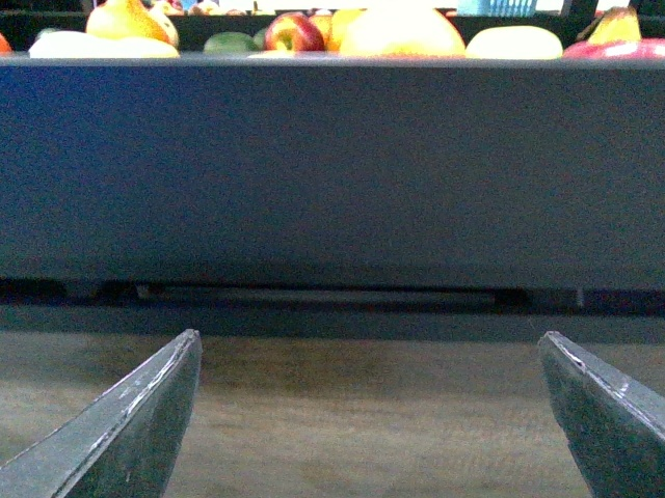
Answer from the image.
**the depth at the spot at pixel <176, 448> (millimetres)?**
~87 mm.

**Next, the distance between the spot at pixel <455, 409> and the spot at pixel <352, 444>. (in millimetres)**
~76 mm.

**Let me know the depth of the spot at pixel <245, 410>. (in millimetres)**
~292 mm.

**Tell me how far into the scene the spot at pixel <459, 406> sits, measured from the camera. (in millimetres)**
~292 mm.

